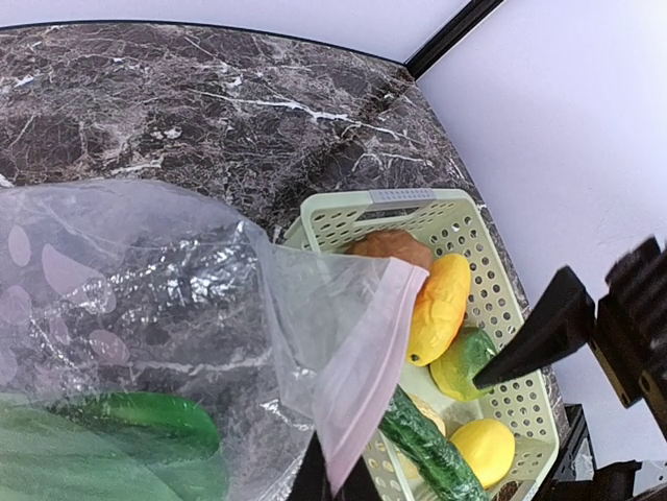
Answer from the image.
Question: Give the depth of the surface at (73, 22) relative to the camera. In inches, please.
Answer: Approximately 10.6 inches

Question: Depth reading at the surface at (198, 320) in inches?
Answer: Approximately 9.2 inches

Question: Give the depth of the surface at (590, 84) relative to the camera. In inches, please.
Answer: Approximately 16.2 inches

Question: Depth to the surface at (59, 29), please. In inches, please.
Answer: Approximately 9.8 inches

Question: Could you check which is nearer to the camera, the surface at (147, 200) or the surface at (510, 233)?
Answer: The surface at (147, 200)

